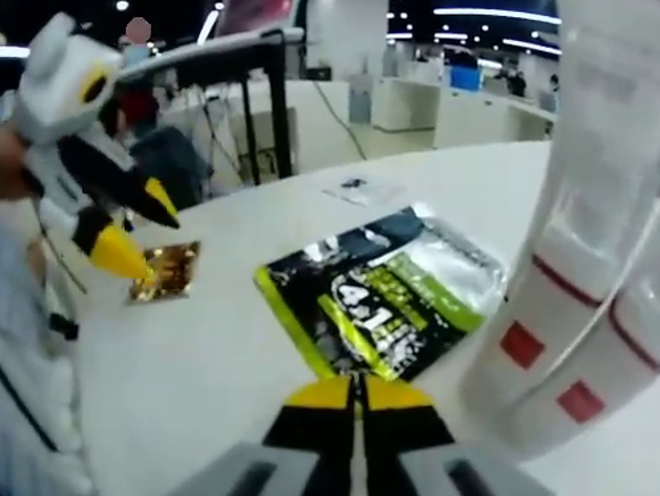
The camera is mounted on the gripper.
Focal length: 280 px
The pouch seen at column 379, row 289 lies at roughly 6.6 inches from the camera.
In this image, the depth of the spot at pixel column 475, row 242 is roughly 8.3 inches.
Looking through the camera, the tall white tube seen at column 590, row 203 is about 1.8 inches away.
Relative to the camera, the spot at pixel column 404, row 227 sits at a depth of 8.7 inches.
The estimated depth of the spot at pixel column 237, row 418 from the camera is 4.3 inches.
As for the spot at pixel column 562, row 321 and the spot at pixel column 443, row 92, the farther away is the spot at pixel column 443, row 92.
